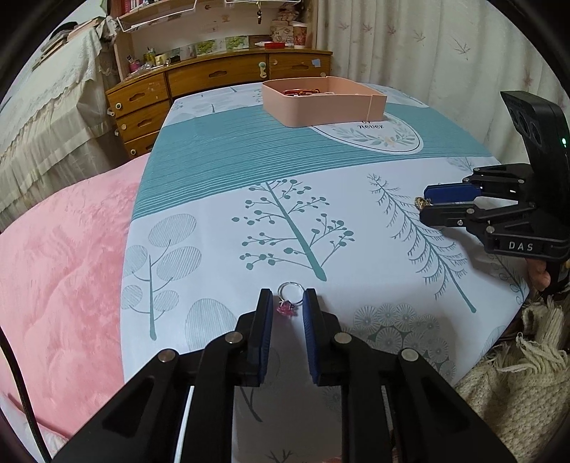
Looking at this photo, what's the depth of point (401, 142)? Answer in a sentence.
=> Relative to the camera, point (401, 142) sits at a depth of 26.0 cm.
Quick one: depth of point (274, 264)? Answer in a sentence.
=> The estimated depth of point (274, 264) from the camera is 14.5 cm.
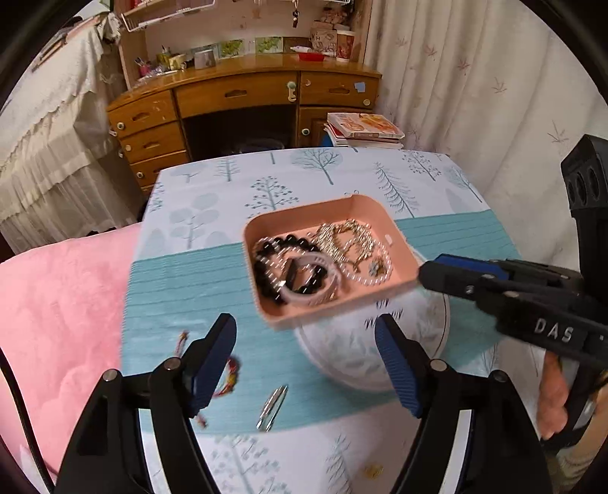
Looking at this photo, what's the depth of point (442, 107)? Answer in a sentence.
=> Relative to the camera, point (442, 107) sits at a depth of 52.6 cm.
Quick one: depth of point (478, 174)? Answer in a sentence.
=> The estimated depth of point (478, 174) from the camera is 46.5 cm.
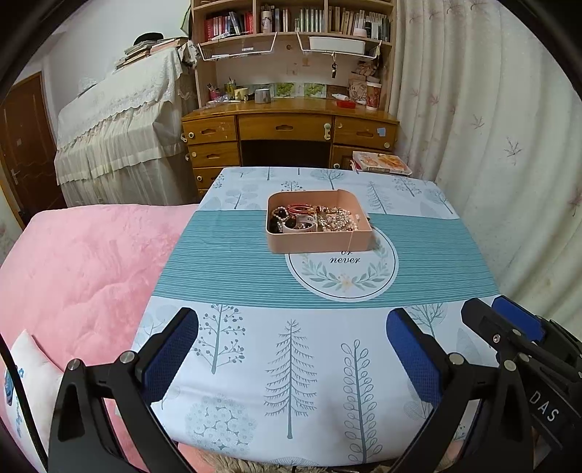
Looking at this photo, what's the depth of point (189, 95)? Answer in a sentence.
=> Relative to the camera, point (189, 95) sits at a depth of 108.2 cm.
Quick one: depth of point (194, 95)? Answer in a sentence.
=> The estimated depth of point (194, 95) from the camera is 112.4 cm.
